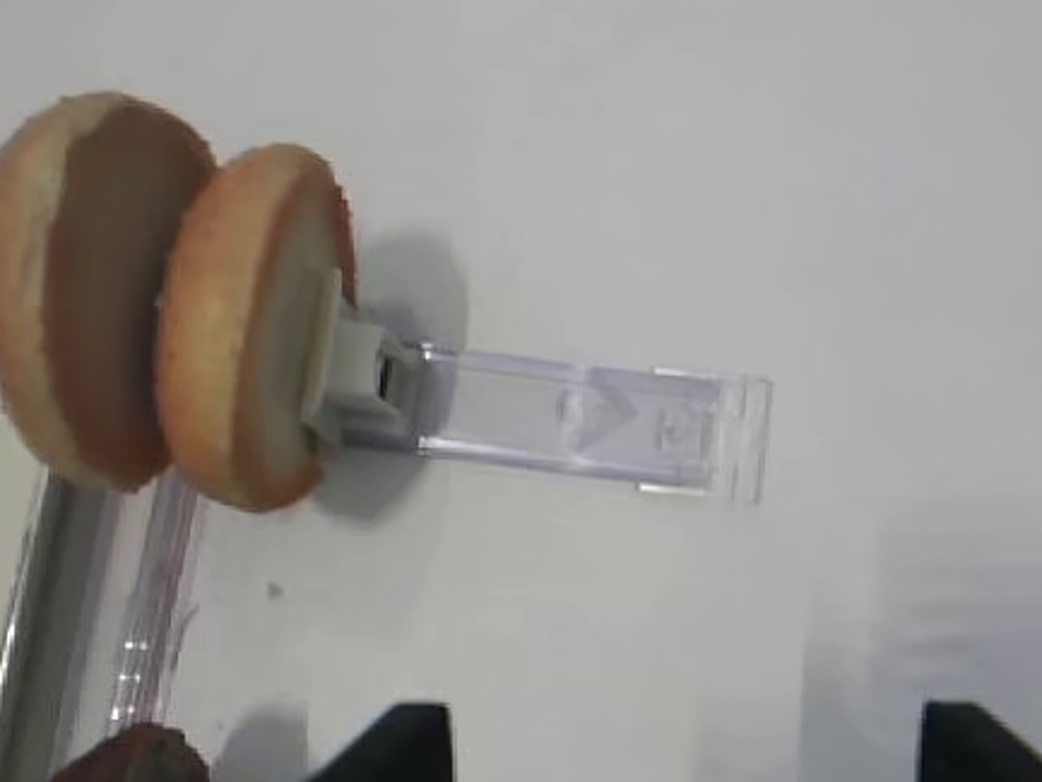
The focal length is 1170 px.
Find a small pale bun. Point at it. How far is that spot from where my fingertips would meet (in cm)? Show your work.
Where the fingertips would meet: at (683, 778), depth ≈ 12.2 cm
Small pale bun: at (95, 179), depth ≈ 25.8 cm
Ahead = object depth − fingertip depth = 25.8 − 12.2 = 13.6 cm
Right of the fingertips ≈ -12.9 cm
Down from the fingertips ≈ -10.3 cm
Total distance = √(ahead² + right² + down²) = √(13.6² + (-12.9)² + (-10.3)²) = 21.4 cm
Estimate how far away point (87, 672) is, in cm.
34.6
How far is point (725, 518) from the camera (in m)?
0.35
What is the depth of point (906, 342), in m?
0.36
